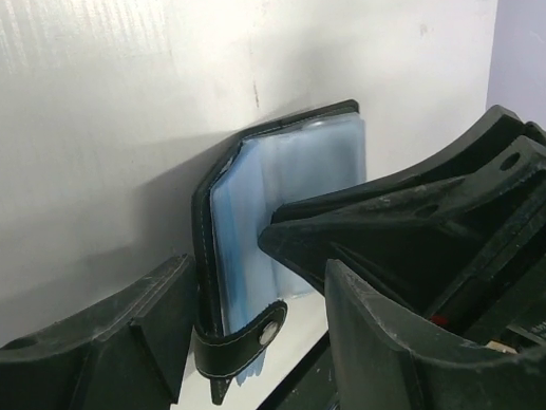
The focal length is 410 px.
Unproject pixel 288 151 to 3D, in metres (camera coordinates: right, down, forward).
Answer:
(0.008, -0.027, 0.215)

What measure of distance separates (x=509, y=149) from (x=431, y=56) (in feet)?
0.92

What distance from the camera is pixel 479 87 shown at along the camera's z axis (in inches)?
22.10

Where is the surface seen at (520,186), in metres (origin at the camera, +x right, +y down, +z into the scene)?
(0.084, -0.006, 0.140)

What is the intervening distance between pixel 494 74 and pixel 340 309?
644 mm

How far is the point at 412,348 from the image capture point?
2.72 inches

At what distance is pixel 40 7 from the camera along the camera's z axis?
124mm

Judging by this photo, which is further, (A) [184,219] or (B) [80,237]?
(A) [184,219]

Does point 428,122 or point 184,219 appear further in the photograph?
point 428,122

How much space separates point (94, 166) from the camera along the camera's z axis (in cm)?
14.7

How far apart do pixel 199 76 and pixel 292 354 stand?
7.70 inches

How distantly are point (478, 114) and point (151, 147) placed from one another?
55.0 centimetres

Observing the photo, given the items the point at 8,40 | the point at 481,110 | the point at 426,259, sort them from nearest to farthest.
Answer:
the point at 8,40, the point at 426,259, the point at 481,110

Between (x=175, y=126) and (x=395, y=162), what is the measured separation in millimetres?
249

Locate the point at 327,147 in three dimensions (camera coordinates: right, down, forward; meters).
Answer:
(0.030, -0.031, 0.227)

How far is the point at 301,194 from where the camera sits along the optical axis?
226 mm

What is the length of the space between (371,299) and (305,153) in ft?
0.43

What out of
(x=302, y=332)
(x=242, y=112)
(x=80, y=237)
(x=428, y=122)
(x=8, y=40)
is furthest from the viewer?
(x=428, y=122)

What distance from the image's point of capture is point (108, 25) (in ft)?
0.47

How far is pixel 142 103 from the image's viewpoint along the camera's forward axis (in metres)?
0.16

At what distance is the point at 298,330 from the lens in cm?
28.4

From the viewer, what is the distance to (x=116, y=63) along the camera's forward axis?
5.77 inches

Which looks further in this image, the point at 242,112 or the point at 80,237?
the point at 242,112
